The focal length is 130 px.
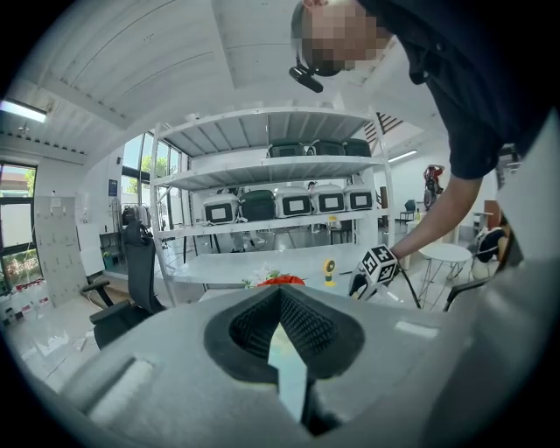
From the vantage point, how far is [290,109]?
2.626ft

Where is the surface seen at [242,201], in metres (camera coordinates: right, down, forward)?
(-0.272, -0.148, 1.004)

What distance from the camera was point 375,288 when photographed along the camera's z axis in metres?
0.288

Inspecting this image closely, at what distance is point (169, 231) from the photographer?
32.85 inches

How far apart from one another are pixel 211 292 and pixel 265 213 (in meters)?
1.214

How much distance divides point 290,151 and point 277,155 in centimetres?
10.0

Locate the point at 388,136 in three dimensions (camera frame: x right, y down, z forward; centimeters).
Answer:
(358.2, -272.0, 308.5)

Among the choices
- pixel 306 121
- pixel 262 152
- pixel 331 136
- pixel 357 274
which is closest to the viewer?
pixel 357 274

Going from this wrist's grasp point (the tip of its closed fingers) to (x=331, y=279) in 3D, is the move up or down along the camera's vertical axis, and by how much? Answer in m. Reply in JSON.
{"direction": "down", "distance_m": 0.285}

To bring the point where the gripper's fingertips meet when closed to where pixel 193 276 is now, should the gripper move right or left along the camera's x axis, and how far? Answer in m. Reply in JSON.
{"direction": "left", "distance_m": 0.661}

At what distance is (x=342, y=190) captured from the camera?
3.467 ft

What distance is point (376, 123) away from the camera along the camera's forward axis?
837 millimetres

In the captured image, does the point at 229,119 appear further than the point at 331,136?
No

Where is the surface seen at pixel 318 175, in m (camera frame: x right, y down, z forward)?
(0.439, -0.481, 1.326)

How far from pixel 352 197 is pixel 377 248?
86.9cm

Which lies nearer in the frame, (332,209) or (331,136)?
(332,209)

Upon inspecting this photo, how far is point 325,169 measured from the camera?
3.612ft

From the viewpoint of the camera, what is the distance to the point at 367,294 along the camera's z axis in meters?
0.314

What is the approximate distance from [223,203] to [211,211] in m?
0.123

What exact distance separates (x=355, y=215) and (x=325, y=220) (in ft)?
0.844

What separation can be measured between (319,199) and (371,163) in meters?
0.511

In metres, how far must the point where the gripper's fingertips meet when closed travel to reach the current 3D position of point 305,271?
0.869

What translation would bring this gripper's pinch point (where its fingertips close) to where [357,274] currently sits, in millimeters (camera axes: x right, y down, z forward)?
(253, 123, 264)

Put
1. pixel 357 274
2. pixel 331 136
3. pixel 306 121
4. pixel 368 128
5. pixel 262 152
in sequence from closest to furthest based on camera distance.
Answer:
pixel 357 274 → pixel 306 121 → pixel 331 136 → pixel 262 152 → pixel 368 128

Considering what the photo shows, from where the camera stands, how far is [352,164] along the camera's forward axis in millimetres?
897

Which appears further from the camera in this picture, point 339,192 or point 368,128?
point 368,128

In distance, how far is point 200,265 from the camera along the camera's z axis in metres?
1.095
